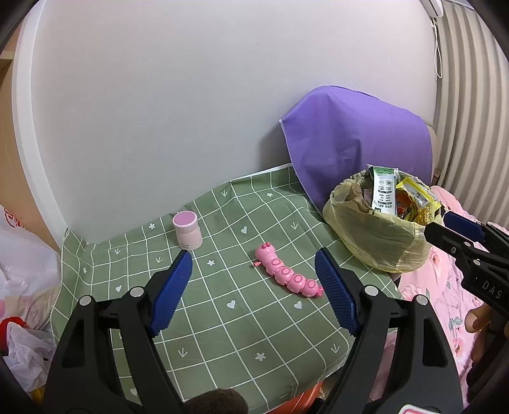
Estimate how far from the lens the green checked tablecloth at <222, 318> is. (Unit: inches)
It's 10.5 inches away.

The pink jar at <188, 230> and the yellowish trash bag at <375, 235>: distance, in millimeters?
About 360 millimeters.

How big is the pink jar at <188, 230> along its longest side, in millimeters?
It's about 82 millimeters long.

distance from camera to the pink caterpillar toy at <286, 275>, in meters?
Looks like 0.312 meters.

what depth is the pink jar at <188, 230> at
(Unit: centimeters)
The camera is 36.2 centimeters from the pink jar at <188, 230>.

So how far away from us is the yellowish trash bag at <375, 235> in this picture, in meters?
It's 0.316 meters away.

